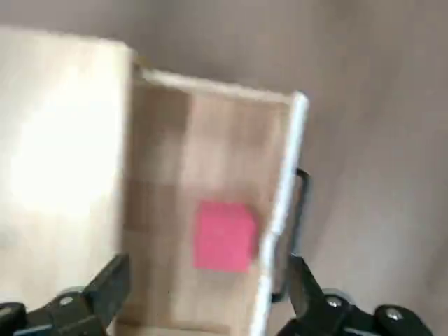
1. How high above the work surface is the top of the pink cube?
6.9 inches
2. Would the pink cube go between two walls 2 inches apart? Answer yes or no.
No
